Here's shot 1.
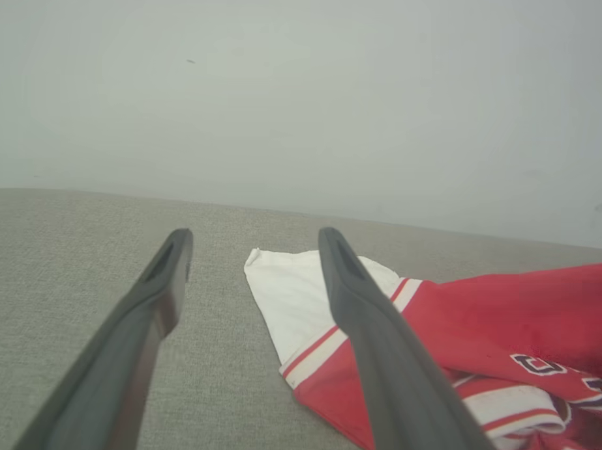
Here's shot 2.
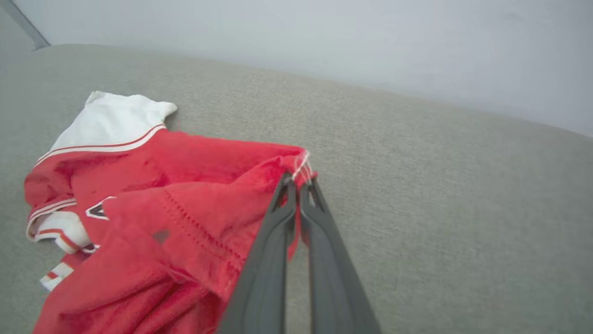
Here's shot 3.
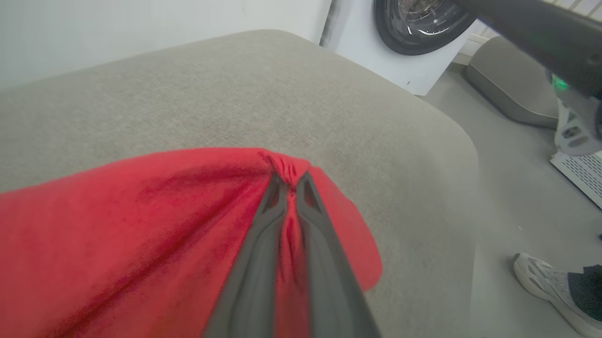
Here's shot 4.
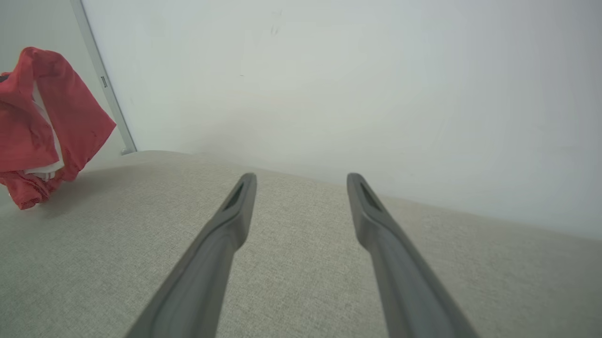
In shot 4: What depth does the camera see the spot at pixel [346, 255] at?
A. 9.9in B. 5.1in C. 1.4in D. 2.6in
A
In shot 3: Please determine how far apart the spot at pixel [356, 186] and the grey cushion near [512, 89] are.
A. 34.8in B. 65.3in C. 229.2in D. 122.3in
B
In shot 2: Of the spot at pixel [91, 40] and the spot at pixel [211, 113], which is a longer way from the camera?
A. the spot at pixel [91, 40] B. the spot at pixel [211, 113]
A
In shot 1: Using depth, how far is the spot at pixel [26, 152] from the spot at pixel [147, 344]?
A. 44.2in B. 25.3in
B
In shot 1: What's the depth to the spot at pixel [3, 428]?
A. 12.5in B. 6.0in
B
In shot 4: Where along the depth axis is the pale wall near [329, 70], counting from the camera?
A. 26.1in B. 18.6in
B
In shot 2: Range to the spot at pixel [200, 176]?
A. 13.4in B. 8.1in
B
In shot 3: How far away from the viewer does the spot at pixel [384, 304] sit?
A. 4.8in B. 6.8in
B
